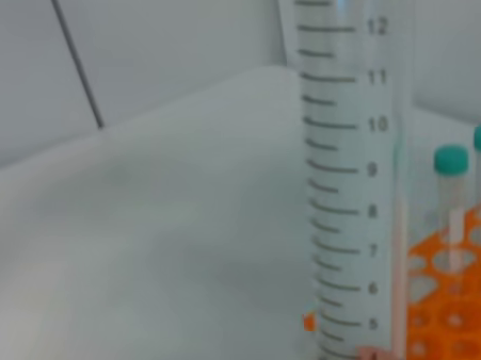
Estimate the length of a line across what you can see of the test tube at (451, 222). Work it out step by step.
Real size ≈ 7.8 cm
Endpoints: (451, 146), (451, 271)
Apparent size = 271 - 146 = 125 px
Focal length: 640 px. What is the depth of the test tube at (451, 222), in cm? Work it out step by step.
Depth = focal length * real size / apparent size = 640 * 7.8 / 125 = 39.9 cm
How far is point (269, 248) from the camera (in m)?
0.527
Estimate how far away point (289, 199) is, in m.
0.584
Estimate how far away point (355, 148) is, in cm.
9.4
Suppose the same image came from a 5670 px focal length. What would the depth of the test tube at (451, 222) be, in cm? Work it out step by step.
Depth = focal length * real size / apparent size = 5670 * 7.8 / 125 = 353.8 cm
